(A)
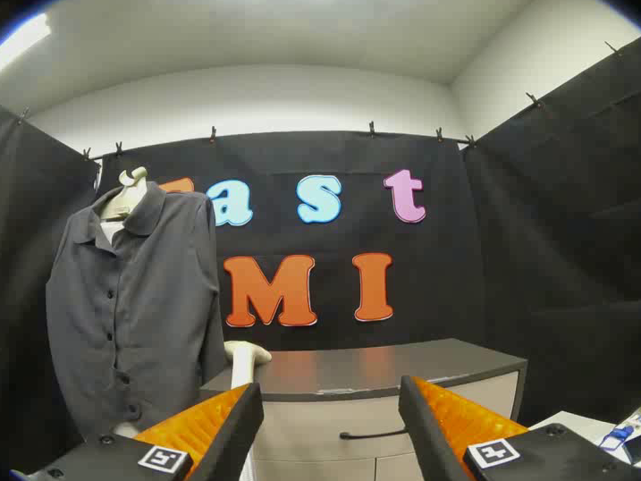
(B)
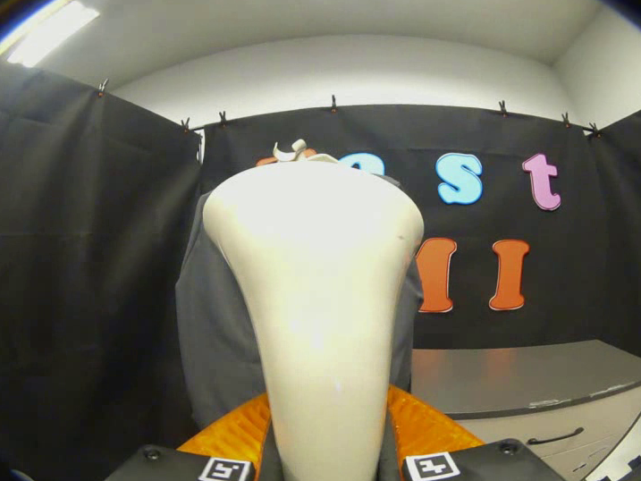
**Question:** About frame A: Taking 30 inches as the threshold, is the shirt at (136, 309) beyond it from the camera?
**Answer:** no

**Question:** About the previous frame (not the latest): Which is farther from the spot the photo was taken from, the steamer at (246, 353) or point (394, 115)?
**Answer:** point (394, 115)

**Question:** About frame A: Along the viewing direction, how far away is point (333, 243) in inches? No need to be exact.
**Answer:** around 49 inches

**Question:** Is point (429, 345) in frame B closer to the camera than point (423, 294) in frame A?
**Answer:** yes

